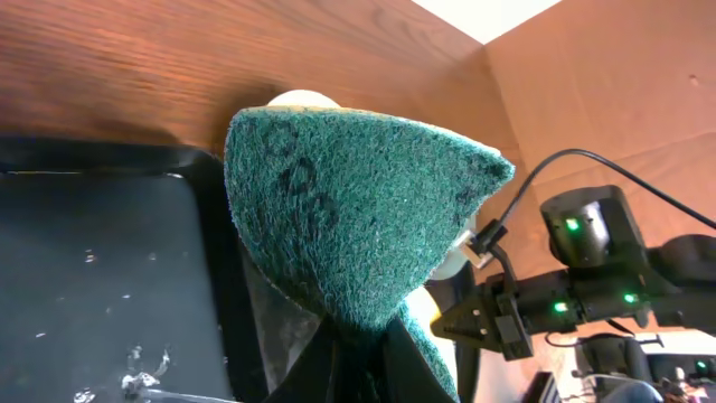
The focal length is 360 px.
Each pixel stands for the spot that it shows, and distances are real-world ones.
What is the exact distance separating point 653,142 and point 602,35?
0.881 feet

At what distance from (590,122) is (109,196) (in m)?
0.958

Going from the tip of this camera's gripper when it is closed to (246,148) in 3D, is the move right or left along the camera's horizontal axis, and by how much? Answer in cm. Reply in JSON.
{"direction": "left", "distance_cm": 2.7}

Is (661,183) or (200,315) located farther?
(661,183)

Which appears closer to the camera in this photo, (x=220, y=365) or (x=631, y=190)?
(x=220, y=365)

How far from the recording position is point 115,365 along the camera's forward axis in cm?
20.3

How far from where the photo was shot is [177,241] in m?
0.247

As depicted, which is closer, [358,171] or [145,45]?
[358,171]

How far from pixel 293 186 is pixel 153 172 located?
207 millimetres

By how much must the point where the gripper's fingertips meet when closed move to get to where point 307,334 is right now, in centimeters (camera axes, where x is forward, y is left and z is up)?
(21.1, 4.5, -7.8)

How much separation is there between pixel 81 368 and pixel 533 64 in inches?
40.62

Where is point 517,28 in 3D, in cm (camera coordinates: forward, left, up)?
(93.3, -40.4, 44.9)

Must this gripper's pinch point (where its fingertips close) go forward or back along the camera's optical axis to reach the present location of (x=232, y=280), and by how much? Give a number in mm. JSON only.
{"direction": "forward", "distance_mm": 149}

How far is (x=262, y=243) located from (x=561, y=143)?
972 mm

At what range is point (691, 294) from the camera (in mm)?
284

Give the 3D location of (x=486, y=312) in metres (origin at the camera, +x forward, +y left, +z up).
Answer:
(0.372, -0.128, -0.114)

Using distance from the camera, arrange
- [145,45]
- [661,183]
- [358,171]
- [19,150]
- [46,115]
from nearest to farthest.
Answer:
[358,171] → [19,150] → [46,115] → [145,45] → [661,183]

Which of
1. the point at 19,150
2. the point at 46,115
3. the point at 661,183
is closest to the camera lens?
the point at 19,150

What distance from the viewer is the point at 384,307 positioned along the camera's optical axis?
3.24 inches

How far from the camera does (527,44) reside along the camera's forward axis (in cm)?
92.1

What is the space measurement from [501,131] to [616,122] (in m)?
0.249

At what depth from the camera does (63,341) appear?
0.189 m

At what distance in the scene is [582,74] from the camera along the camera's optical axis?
85.2 centimetres

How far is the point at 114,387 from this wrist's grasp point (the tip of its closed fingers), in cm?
18.5

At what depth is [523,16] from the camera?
0.910 metres

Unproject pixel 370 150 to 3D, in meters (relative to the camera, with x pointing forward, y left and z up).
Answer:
(0.081, -0.002, 0.011)

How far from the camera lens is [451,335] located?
405 mm
